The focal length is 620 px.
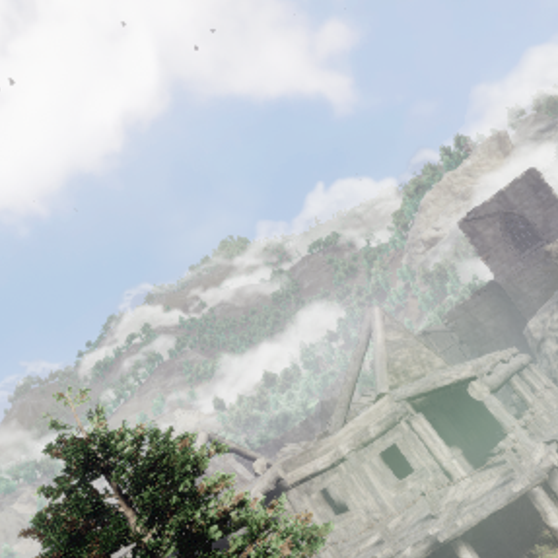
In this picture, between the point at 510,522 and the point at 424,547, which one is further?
the point at 510,522

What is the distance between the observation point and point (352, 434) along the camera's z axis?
18.5m

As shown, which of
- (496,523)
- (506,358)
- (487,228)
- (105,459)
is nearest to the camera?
(105,459)

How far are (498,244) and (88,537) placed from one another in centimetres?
3780

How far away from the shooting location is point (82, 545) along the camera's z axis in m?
8.90

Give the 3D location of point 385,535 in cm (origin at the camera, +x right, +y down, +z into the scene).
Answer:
(264, 639, 1551)

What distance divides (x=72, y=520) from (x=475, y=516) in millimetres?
9300

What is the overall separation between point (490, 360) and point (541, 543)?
219 inches

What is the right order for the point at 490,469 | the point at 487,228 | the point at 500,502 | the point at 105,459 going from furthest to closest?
1. the point at 487,228
2. the point at 490,469
3. the point at 500,502
4. the point at 105,459

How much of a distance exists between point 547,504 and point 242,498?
759 centimetres

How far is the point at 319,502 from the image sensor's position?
18.9 m

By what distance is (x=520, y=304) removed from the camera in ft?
134

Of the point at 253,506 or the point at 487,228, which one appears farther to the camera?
the point at 487,228

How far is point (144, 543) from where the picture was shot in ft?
30.4

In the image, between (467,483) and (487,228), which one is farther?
(487,228)

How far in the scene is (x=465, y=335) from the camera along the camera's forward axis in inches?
1740

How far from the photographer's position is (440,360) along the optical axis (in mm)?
24770

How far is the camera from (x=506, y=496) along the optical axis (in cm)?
1409

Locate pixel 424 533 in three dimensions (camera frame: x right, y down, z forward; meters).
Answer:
(3.48, 6.12, 14.98)

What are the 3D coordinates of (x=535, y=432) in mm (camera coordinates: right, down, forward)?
(7206, 4341, 17647)

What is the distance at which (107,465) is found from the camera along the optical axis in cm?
964

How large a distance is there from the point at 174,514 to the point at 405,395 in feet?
33.2

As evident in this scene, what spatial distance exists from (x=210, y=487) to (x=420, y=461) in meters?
10.0
